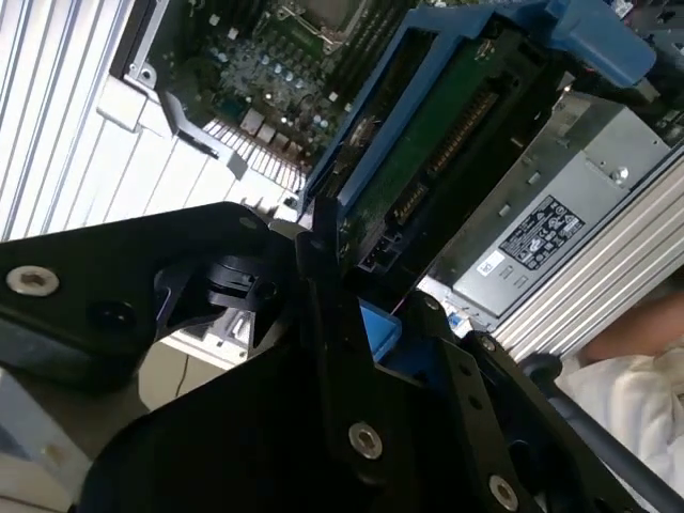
Question: Find the depth of the spot at pixel (79,58).
Answer: Approximately 17.9 inches.

Question: How much more distant than the spot at pixel (331,31) is the spot at pixel (618,453)?
Answer: Approximately 7.2 inches.

Question: Say the depth of the spot at pixel (172,91).
Answer: Approximately 13.4 inches.

Question: Which one is deeper in the image, the spot at pixel (262,125) or the spot at pixel (548,229)?
Answer: The spot at pixel (262,125).

Question: the depth at the spot at pixel (319,35)?
Answer: Approximately 16.8 inches.

Question: What's the as-the-crow-flies distance from the spot at pixel (172,91) to the spot at pixel (618,453)?
Answer: Approximately 28.9 inches.

Question: How far does the spot at pixel (319,35) sit from the spot at pixel (79,58)?
Answer: Approximately 10.4 inches.

